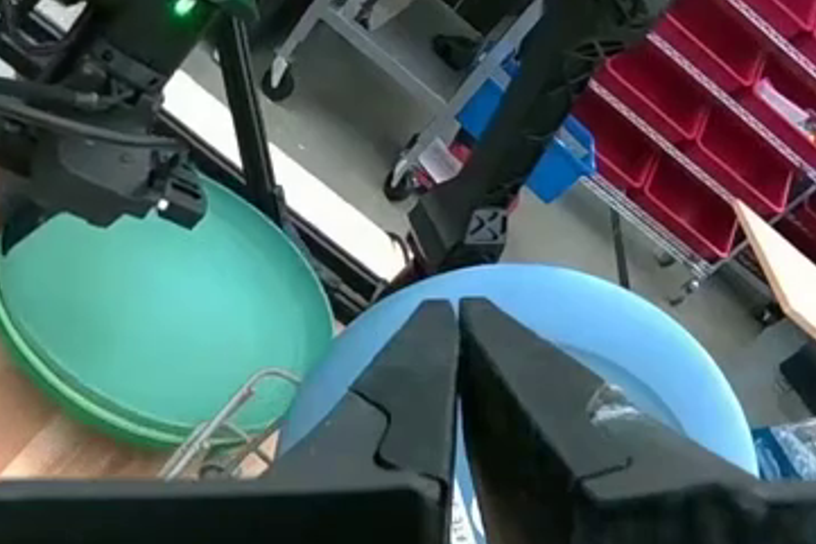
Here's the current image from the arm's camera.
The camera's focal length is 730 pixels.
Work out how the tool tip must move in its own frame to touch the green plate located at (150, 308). left: 173 millimetres, down: 200 millimetres, forward: 362 millimetres
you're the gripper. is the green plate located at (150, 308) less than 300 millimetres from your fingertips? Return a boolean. false
